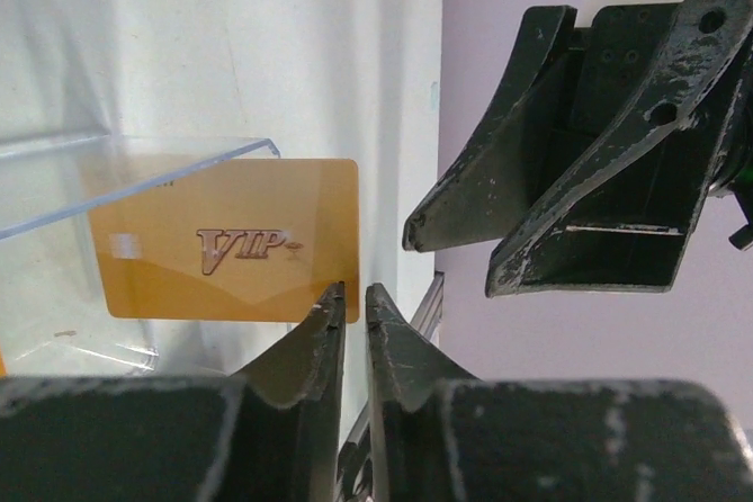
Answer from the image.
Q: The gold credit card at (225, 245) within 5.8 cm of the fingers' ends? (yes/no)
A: yes
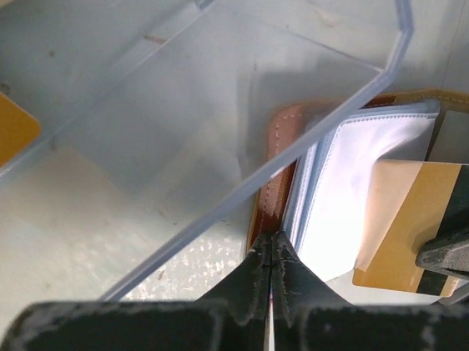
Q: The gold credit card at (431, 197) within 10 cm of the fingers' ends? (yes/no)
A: yes
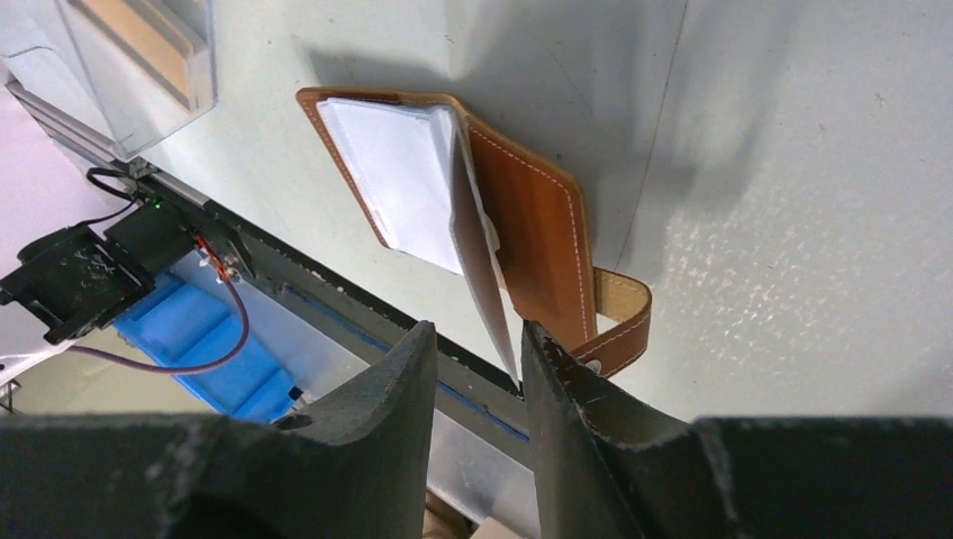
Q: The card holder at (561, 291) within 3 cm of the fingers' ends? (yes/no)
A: no
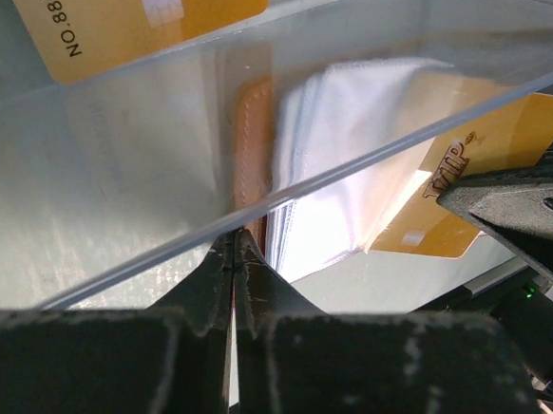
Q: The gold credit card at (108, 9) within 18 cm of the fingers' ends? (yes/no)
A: yes
